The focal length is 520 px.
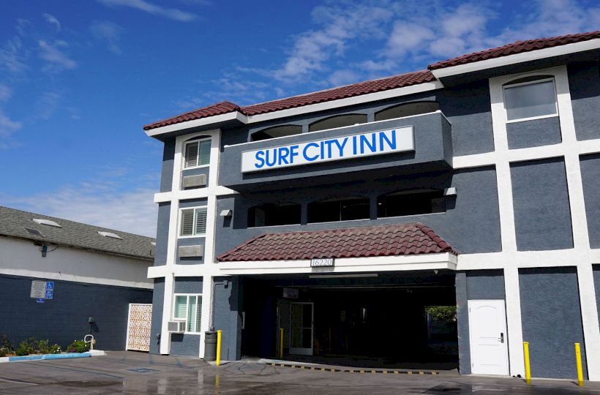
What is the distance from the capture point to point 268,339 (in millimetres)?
22547

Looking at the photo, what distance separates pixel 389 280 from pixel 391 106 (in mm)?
6666

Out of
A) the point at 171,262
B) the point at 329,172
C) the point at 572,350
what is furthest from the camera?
the point at 171,262

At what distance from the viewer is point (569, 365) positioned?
15758mm

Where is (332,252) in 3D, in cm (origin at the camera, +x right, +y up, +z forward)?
(114, -193, 1828)

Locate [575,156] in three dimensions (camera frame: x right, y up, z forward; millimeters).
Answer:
(8800, 1321, 16703)

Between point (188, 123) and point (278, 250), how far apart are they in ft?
25.1

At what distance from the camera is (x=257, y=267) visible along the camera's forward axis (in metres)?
19.5

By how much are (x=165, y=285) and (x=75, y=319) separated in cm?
513

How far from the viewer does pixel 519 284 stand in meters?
16.8

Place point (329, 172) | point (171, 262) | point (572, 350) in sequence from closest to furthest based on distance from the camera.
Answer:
point (572, 350) → point (329, 172) → point (171, 262)

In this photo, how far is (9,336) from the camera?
21625 mm

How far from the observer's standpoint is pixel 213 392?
13.3 metres

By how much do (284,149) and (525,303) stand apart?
33.1ft

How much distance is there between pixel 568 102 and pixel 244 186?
12.1 metres

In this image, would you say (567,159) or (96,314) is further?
(96,314)

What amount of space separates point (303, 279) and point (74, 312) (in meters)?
11.3

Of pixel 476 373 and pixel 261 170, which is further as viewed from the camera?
pixel 261 170

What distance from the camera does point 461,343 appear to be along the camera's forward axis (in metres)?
17.2

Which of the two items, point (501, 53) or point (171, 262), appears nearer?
point (501, 53)

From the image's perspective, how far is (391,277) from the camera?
778 inches

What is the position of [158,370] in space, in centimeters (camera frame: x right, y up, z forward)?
(-491, -600, 1812)

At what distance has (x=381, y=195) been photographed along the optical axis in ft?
64.6
